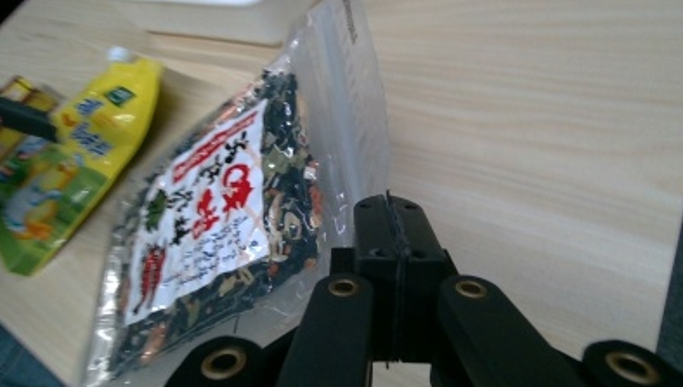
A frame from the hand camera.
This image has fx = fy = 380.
- extra camera distance the surface at <579, 65> compared to the surface at <383, 249>: 14.4 centimetres
- the surface at <598, 262> distance from viewpoint: 17.6 centimetres
- measured depth of the surface at <446, 283>: 7.4 centimetres
- the surface at <149, 16>–the surface at <363, 294> distance: 39.3 centimetres
- closest between the surface at <363, 294> and the surface at <205, 111>: The surface at <363, 294>
- Euclidean distance the surface at <598, 262> to the surface at <446, 283>: 14.4 centimetres
- range the surface at <383, 249> to the surface at <205, 111>: 28.3 centimetres
- distance camera to the surface at <149, 16>: 36.1 centimetres
